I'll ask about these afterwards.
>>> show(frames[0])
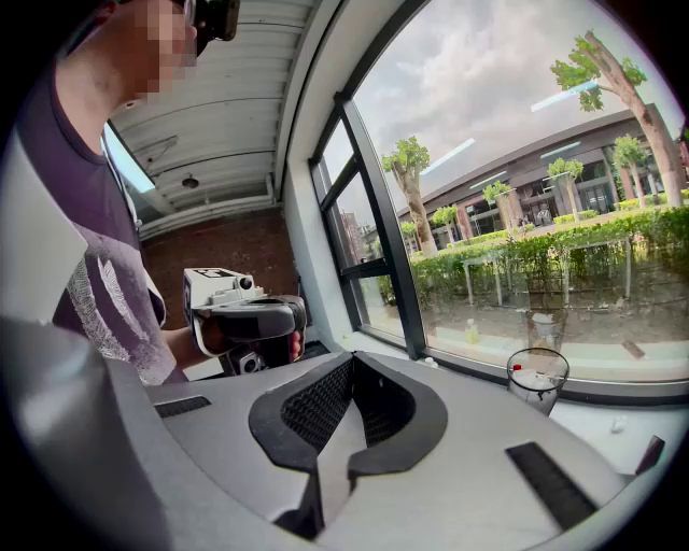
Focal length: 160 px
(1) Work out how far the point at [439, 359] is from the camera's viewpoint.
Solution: 76.4 centimeters
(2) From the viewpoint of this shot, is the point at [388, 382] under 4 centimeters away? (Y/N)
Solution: N
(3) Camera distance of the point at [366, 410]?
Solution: 8.0 centimeters
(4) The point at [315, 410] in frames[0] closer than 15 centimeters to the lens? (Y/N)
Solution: Y
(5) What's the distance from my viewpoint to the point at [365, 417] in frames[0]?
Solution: 7.9 centimeters
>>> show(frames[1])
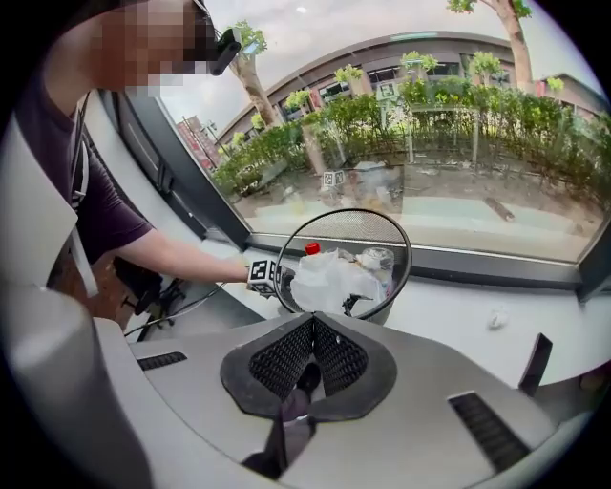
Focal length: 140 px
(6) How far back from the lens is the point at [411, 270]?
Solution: 34.5 centimeters
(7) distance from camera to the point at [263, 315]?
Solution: 46.4 centimeters
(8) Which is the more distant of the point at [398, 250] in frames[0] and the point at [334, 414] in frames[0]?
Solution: the point at [398, 250] in frames[0]
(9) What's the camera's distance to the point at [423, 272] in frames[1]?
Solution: 32.9 centimeters
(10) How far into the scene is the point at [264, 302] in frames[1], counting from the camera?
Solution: 49.8 centimeters
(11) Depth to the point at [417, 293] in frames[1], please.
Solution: 31.9 centimeters
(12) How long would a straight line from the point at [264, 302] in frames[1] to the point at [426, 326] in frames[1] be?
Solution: 50.4 centimeters
